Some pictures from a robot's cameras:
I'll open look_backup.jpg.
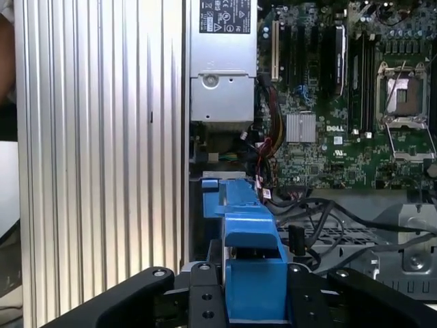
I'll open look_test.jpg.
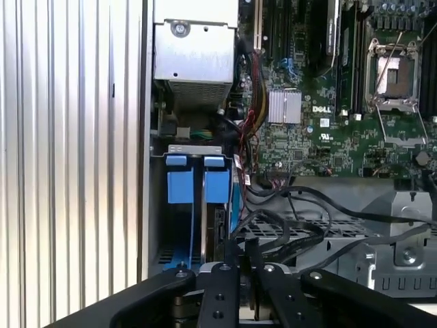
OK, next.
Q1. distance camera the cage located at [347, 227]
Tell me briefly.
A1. Looks like 13.3 inches.

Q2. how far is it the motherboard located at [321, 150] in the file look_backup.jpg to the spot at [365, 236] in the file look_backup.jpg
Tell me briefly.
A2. Roughly 5.3 inches in a straight line.

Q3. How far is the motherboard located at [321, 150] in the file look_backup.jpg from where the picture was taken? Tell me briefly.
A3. About 16.1 inches from the camera.

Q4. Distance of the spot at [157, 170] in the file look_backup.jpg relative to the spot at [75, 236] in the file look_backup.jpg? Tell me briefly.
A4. Roughly 6.6 inches.

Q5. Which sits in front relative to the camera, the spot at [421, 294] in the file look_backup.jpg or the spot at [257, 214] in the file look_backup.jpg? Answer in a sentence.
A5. The spot at [257, 214] in the file look_backup.jpg is closer.

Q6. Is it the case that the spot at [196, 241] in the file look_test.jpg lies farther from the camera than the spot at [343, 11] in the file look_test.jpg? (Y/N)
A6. N

